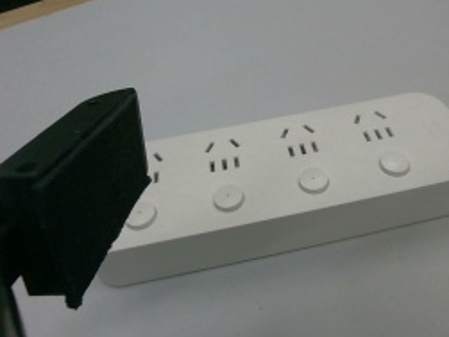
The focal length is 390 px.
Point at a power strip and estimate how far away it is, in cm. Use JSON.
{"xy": [271, 187], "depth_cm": 19.3}
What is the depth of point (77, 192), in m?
0.071
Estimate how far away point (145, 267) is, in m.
0.184
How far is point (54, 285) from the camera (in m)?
0.068
